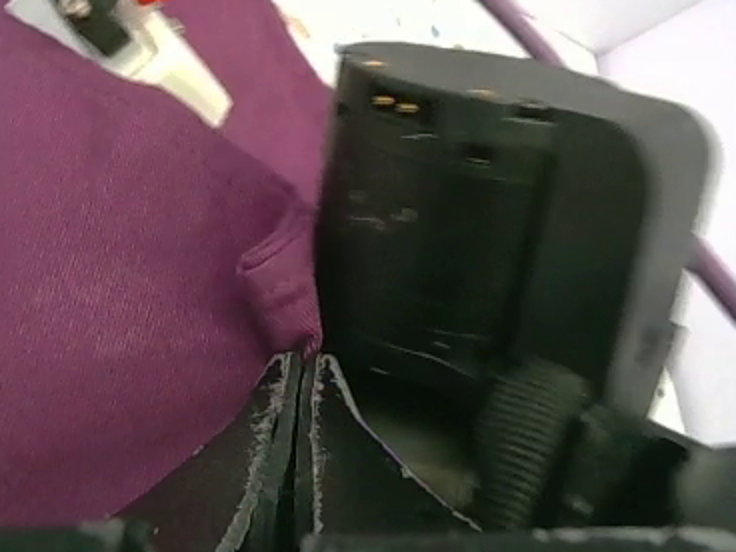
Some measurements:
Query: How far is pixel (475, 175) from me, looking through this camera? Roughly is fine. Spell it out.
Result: twelve centimetres
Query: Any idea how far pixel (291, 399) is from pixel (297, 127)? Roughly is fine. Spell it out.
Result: twenty-nine centimetres
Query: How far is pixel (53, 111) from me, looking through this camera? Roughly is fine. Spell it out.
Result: seventeen centimetres
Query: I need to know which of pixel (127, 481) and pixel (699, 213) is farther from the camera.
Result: pixel (127, 481)
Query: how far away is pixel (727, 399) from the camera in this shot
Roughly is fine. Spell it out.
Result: sixty centimetres
